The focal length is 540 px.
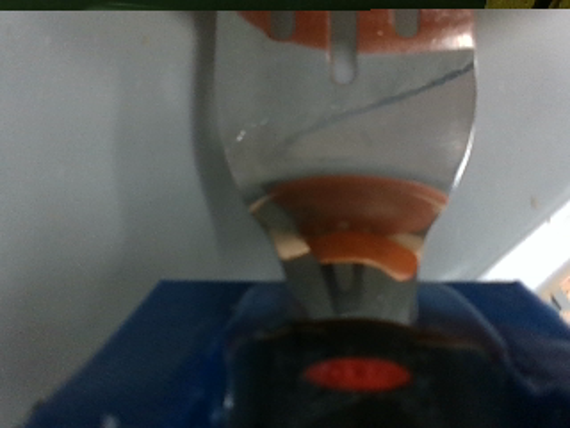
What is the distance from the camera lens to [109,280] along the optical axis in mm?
106

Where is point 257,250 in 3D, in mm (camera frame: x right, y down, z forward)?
(-7, 7, 106)

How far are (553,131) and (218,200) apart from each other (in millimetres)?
70

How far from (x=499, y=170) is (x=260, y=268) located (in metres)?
0.052

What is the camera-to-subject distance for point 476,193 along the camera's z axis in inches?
4.31

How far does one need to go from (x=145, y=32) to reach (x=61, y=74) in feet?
0.064

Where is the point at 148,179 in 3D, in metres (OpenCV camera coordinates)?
(-0.029, -0.007, 0.110)

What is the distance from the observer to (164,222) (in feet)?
0.353

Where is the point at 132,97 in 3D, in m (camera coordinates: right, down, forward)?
(-0.033, -0.024, 0.113)

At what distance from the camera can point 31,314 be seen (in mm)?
104

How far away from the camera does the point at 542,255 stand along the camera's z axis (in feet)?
0.354

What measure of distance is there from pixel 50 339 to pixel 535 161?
0.331ft

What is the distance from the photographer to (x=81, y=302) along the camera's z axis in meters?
0.105

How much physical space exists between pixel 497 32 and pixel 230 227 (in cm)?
6.9

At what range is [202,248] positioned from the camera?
10.6 cm

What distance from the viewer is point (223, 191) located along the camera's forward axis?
108 millimetres

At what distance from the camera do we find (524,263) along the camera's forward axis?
4.23 inches
